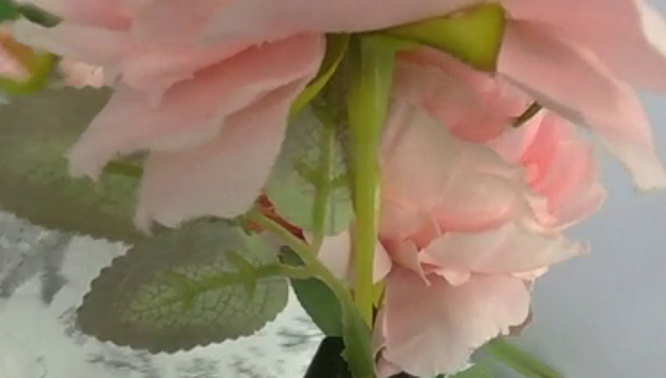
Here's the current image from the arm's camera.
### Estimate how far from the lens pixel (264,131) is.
approximately 0.097 metres

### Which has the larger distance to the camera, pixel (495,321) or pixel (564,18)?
pixel (495,321)

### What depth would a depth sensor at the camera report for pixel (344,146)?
approximately 0.107 metres

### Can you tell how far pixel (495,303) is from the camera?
approximately 0.119 metres

